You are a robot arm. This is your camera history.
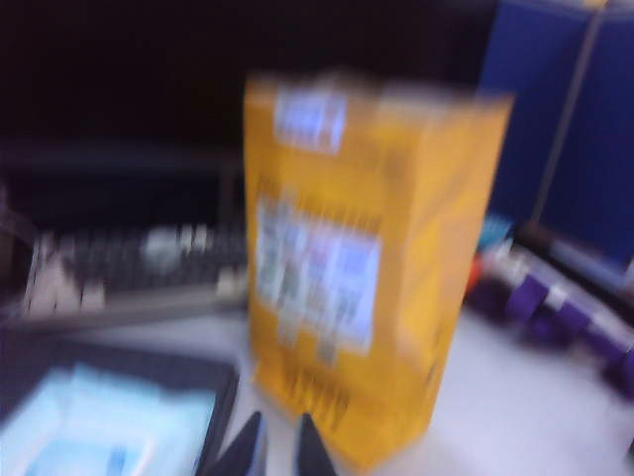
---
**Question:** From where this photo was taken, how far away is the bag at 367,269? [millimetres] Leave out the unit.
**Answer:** 293

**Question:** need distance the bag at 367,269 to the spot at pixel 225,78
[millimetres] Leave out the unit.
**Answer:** 314

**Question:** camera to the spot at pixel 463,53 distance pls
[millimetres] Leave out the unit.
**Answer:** 614

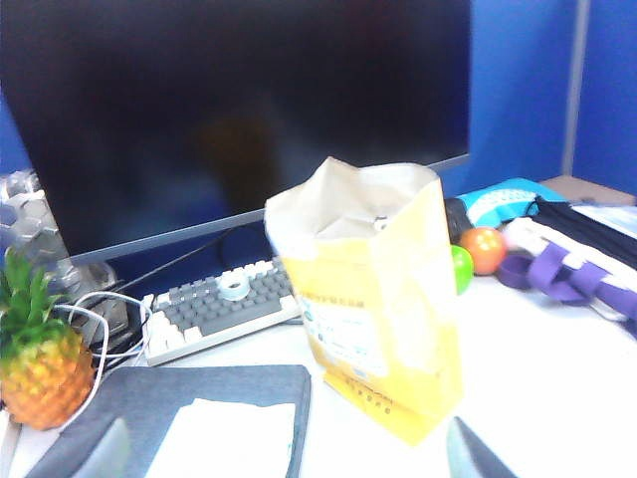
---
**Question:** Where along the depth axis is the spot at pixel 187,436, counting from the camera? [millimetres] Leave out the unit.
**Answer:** 437

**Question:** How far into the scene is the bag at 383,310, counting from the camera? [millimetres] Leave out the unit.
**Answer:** 373

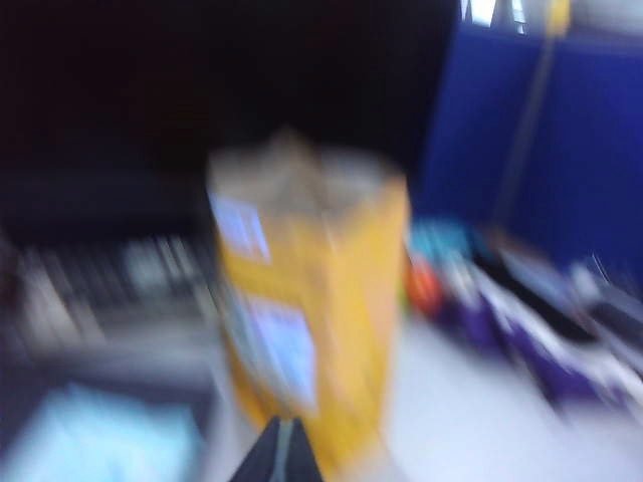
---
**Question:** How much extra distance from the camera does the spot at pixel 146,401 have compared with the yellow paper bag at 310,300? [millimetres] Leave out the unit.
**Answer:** 133

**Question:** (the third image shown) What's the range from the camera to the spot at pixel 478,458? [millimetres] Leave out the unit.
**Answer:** 487

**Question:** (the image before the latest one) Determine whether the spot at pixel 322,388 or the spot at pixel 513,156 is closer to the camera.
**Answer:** spot at pixel 322,388

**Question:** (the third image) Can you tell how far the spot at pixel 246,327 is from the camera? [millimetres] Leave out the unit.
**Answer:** 393

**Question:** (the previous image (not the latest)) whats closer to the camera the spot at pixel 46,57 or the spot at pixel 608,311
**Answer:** spot at pixel 46,57

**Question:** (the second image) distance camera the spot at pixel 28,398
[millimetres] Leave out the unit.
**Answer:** 516

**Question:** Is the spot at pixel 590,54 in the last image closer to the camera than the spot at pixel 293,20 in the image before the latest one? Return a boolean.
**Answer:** False

